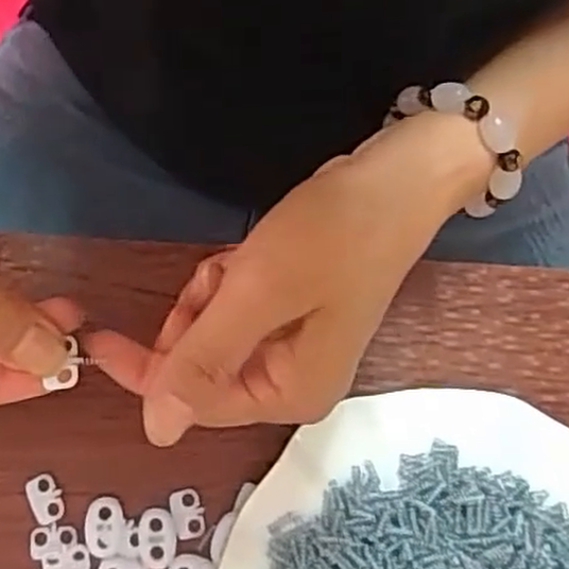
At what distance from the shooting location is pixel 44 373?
0.255 metres

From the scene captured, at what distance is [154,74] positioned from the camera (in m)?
0.414

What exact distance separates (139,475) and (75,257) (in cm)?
10.0

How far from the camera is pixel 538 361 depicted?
1.177ft

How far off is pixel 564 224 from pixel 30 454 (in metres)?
0.351

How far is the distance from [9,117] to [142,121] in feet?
0.375

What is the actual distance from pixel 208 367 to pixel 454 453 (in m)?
0.134

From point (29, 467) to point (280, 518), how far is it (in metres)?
0.106

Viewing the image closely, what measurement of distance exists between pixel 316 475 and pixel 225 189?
168mm

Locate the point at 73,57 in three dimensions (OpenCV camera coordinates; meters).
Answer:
(-0.123, -0.132, 0.421)

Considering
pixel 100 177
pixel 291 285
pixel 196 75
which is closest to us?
pixel 291 285

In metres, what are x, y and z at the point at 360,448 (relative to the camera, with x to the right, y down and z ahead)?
(0.030, 0.065, 0.319)

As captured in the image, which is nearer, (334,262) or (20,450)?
(334,262)

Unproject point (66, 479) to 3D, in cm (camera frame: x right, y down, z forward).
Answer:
(-9.1, 8.0, 31.7)

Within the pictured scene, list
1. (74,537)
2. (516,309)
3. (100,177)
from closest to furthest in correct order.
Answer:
(74,537) < (516,309) < (100,177)

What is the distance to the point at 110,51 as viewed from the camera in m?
0.414

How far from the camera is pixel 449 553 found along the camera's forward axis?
0.315 metres

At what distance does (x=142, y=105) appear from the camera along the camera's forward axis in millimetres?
418

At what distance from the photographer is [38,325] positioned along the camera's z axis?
0.828 feet

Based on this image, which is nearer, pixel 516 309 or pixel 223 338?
pixel 223 338

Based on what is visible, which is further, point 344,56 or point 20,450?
point 344,56

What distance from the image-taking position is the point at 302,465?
313 mm

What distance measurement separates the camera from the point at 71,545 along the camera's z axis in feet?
1.026
